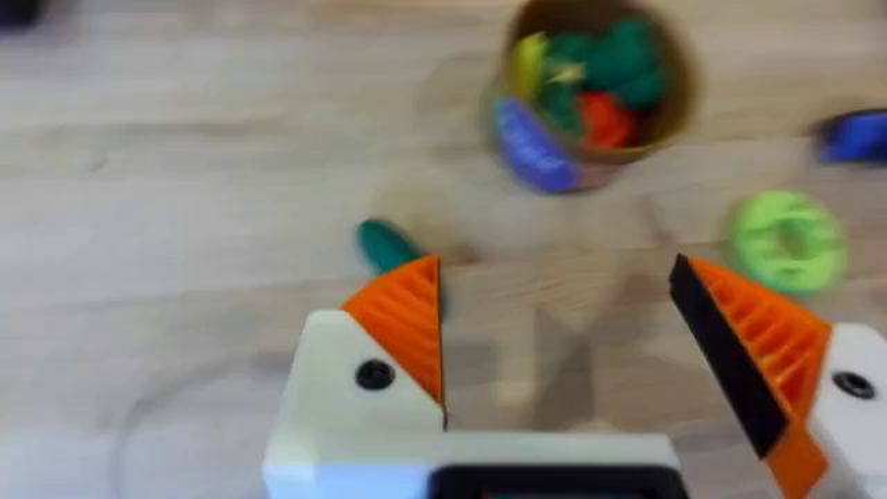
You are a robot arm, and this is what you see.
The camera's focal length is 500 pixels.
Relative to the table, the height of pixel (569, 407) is 0.0cm.
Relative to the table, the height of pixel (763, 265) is 2.2cm.
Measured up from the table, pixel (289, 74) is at 0.0cm.
